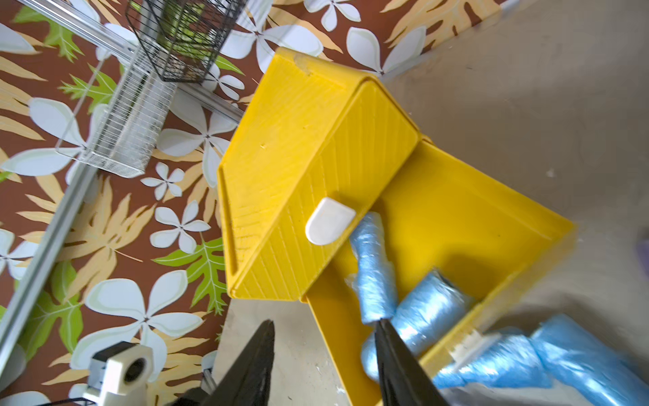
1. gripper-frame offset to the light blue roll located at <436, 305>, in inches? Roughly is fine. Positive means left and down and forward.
[-3, 2, 2]
